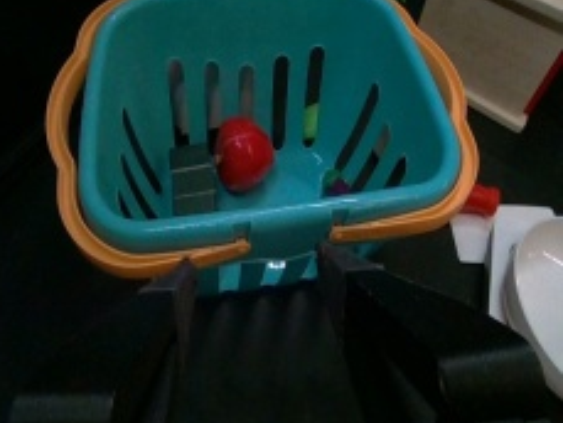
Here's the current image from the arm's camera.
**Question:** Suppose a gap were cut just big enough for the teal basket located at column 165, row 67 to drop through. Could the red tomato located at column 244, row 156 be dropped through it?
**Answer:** yes

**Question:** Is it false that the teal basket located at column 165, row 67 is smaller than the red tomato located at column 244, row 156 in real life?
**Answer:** yes

